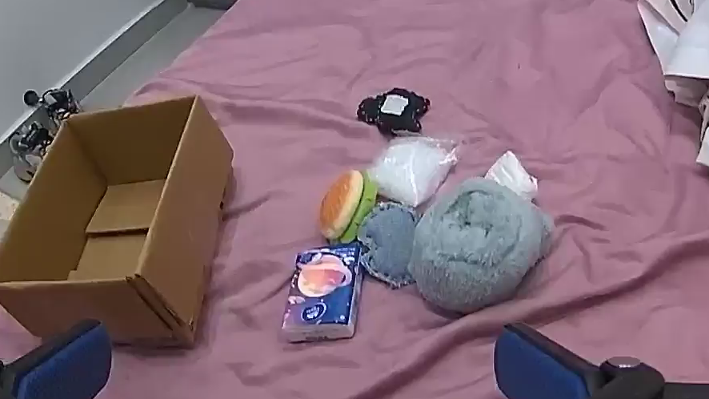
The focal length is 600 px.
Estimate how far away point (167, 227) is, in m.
0.430
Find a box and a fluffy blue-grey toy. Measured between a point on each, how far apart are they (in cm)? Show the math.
Box: at (114, 229), depth ≈ 56.3 cm
Fluffy blue-grey toy: at (478, 240), depth ≈ 37.1 cm
Gap across the image ≈ 29.6 cm
Depth gap = 56.3 - 37.1 = 19.2 cm
Total distance = √(gap across the image² + depth gap²) = √(29.6² + 19.2²) = 35.3 cm
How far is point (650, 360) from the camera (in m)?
0.335
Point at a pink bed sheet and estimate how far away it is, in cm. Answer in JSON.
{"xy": [665, 269], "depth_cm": 37.1}
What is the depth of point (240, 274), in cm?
49.0
